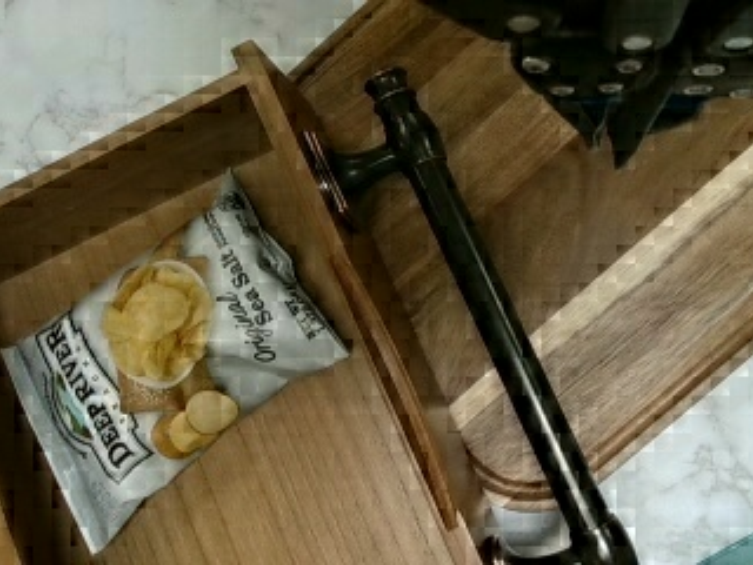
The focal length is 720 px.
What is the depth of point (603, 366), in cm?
42.4
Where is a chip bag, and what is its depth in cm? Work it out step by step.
Position in the image: (198, 330)
Edges: (47, 453), (291, 261)
Size in the image = √((291 − 47)² + (453 − 261)²) = 310 px
Actual size ≈ 17.2 cm
Distance from the camera = focal length × actual size ÷ size in the image = 720 × 17.2 ÷ 310 = 39.9 cm
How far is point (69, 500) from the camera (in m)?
0.399
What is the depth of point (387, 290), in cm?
40.3
